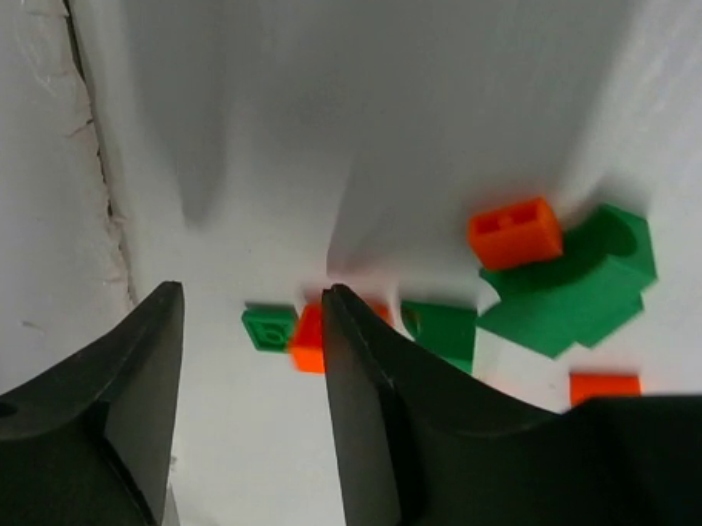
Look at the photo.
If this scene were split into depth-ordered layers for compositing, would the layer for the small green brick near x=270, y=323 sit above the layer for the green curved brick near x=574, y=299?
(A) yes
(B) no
B
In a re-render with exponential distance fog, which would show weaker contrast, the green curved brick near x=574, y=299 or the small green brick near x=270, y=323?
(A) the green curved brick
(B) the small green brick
B
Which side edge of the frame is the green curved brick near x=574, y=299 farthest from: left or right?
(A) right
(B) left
B
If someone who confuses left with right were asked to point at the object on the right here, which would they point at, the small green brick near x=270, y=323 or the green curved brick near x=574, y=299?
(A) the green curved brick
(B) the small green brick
B
